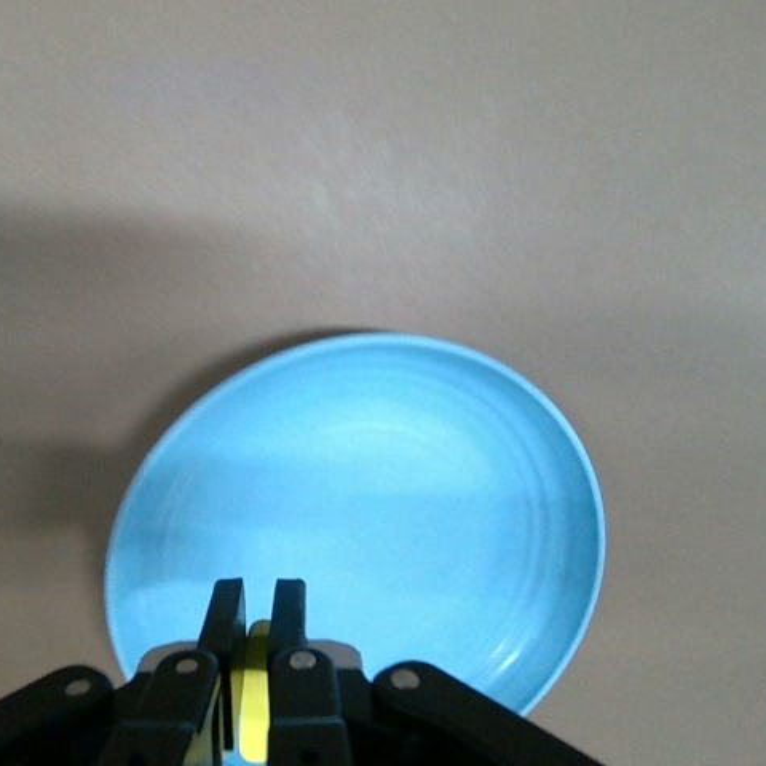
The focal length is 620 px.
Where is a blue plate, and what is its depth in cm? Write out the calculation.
Position in the image: (390, 469)
Opposite edges: (130, 491), (603, 537)
Size in the image = √((603 − 130)² + (537 − 491)²) = 475 px
Physical size ≈ 18.6 cm
Depth = focal length × physical size ÷ size in the image = 620 × 18.6 ÷ 475 = 24.3 cm
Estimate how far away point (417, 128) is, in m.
0.23
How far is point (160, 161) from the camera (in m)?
0.21
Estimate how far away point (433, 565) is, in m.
0.26
